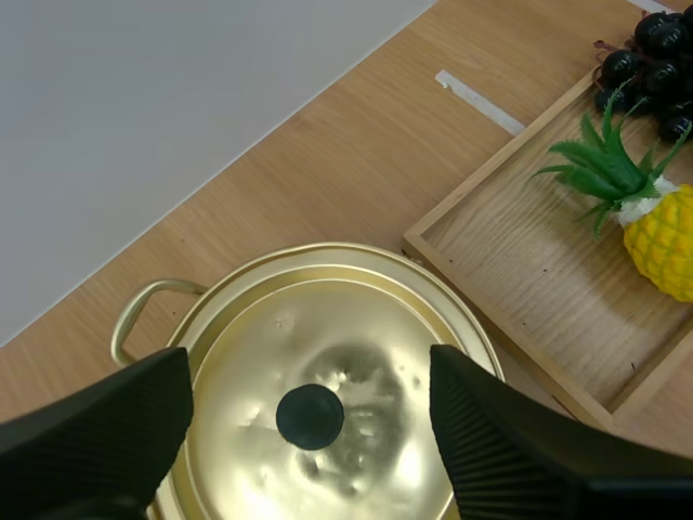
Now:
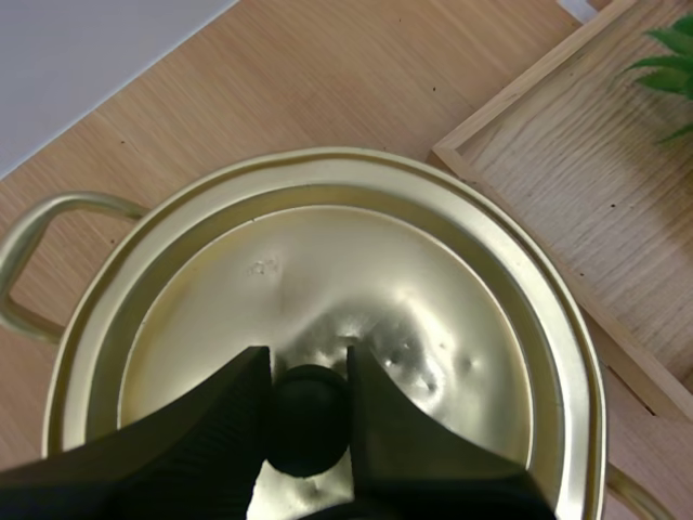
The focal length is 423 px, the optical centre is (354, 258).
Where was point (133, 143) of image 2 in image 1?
[190, 240]
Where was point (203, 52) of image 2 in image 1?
[240, 173]
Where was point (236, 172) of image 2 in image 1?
[263, 261]
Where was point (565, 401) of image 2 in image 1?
hidden
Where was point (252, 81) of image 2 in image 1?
[275, 192]
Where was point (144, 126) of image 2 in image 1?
[198, 228]
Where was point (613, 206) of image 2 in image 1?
[545, 270]
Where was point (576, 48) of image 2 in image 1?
[505, 158]
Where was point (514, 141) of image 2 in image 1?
[467, 226]
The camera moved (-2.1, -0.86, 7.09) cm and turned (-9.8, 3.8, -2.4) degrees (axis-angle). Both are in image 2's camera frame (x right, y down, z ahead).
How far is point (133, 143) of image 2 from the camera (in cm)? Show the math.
In image 1: (190, 240)
Lens distortion: small
Corrected for the turn = (190, 240) rotated by (9.8, -3.8, 2.4) degrees = (155, 157)
Shift in x = 155 - 133 = 22 px
Pixels from centre = 155 - 354 = -199 px
Depth = (focal length * move right - pixels from centre * move ahead) / shift = (423 * (-2.1) - (-199) * 7.09) / 22 = (-888.3 - (-1410.91)) / 22 = 522.61 / 22 = 23.8 cm
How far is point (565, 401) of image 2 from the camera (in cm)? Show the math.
In image 1: hidden, so can't triangulate
Depth ≈ 12.6 cm
